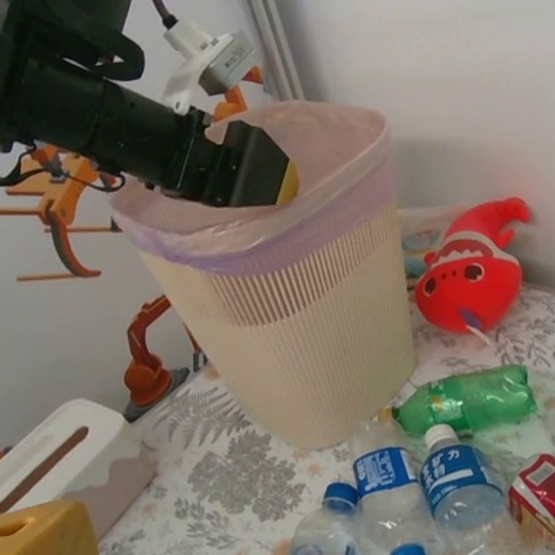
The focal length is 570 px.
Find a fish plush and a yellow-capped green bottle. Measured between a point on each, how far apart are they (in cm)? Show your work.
Fish plush: at (470, 284), depth ≈ 66.5 cm
Yellow-capped green bottle: at (493, 397), depth ≈ 56.4 cm
Gap in the image plane ≈ 11.8 cm
Depth gap = 66.5 - 56.4 = 10.1 cm
Distance = √(gap in the image plane² + depth gap²) = √(11.8² + 10.1²) = 15.5 cm
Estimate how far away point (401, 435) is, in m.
0.568
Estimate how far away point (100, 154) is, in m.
0.391
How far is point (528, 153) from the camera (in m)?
0.706
